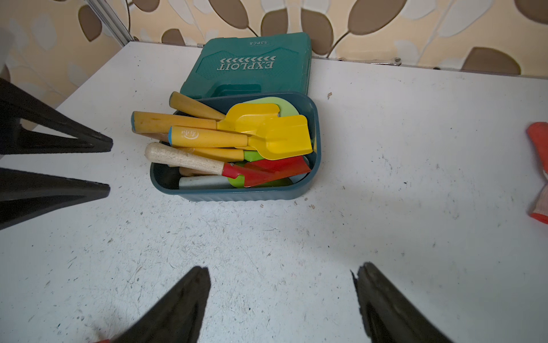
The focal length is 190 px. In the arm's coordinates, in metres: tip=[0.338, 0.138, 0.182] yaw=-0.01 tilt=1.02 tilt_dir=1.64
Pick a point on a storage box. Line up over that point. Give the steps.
Storage box: pixel (237, 196)
Spot straight below the gripper: (296, 288)
Offset right in the picture ≈ -0.077 m
Offset up in the picture ≈ 0.103 m
Picture right, in the arm's axes = (cos(yaw), sin(yaw)) = (cos(-0.01), sin(-0.01)) = (1.000, -0.010)
Picture up, in the arm's axes = (-sin(yaw), cos(yaw)) = (0.010, 1.000)
Move = offset right * picture right + offset up * picture up = -0.077 * (1.000, -0.010) + 0.103 * (0.010, 1.000) = (-0.076, 0.104) m
Target = tip + move = (0.338, 0.138) + (-0.076, 0.104) = (0.262, 0.242) m
Length of the move = sqrt((-0.076)^2 + 0.104^2) = 0.129 m
Lined up before moving (within 0.02 m)? 0.129 >= 0.02, so no
